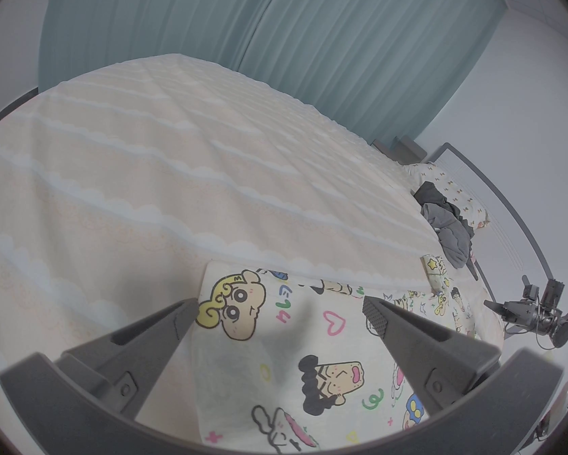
The camera's distance to the spot at pixel [253, 135] comes out to 10.8 inches.
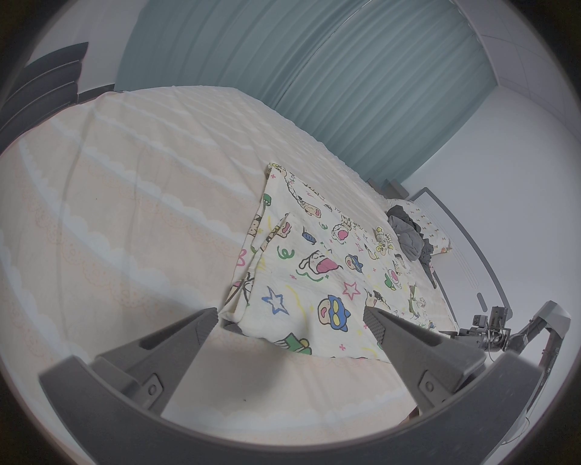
The camera's distance to the spot at pixel [281, 272] comes out to 6.0 inches.
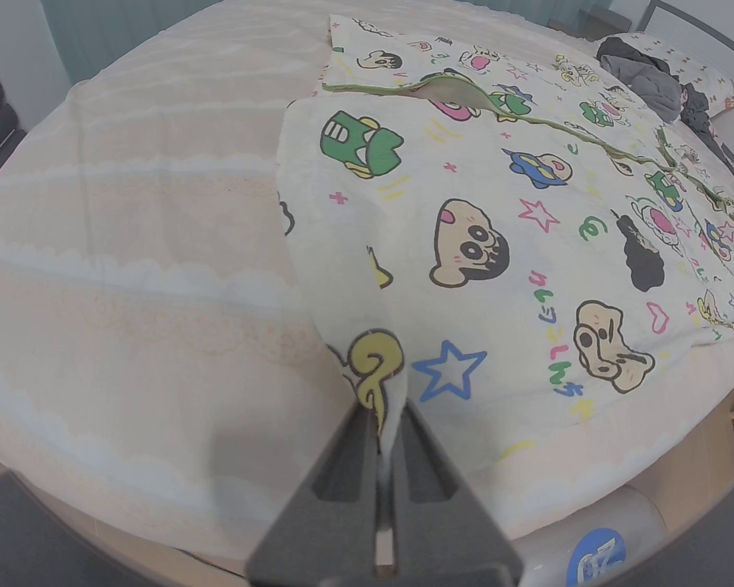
The camera's distance to the spot at pixel [312, 91] comes out to 7.1 inches.
